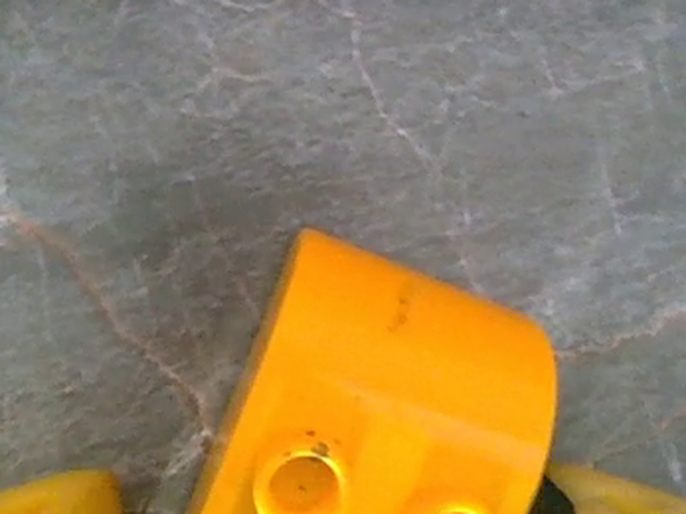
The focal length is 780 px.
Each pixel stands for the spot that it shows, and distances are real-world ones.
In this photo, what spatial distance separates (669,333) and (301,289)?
2.07 inches

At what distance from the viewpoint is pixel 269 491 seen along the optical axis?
7.6cm

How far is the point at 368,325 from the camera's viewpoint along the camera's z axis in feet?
0.264

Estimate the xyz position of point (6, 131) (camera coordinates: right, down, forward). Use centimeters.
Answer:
(-4.0, -1.5, 9.1)

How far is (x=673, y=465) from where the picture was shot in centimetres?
10.5

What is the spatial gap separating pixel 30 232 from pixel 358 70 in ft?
0.147

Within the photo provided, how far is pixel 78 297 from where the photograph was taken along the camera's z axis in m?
0.093

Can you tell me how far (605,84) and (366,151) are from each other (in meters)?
0.033

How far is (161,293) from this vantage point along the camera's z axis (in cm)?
9.4

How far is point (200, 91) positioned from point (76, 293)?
29mm

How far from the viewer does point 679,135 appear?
0.103 meters

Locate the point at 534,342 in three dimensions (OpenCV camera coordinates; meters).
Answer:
(0.021, 0.009, 0.085)

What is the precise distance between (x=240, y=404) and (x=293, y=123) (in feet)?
0.115

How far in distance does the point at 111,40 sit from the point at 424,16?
0.039 metres

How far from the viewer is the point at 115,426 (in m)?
0.094

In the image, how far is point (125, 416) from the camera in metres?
0.094

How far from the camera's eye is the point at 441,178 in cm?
9.9

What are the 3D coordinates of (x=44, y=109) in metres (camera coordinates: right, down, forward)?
(-0.036, -0.018, 0.091)
